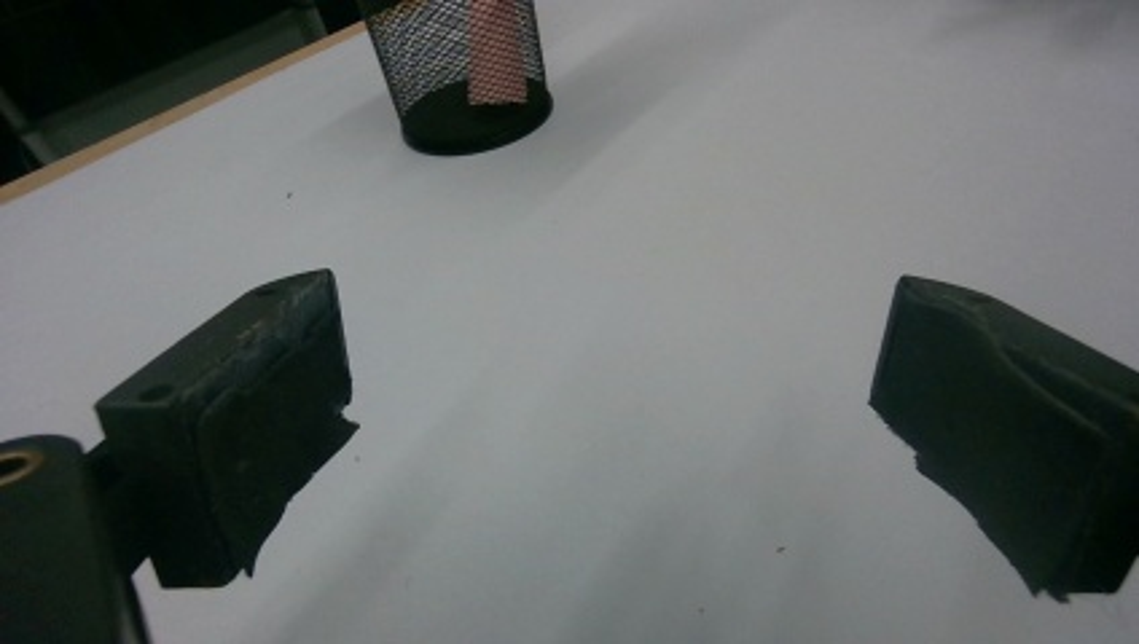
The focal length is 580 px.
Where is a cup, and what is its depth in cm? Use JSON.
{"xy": [463, 71], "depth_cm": 28.8}
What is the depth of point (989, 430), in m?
0.069
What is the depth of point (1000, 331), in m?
0.069
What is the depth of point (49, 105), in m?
1.306
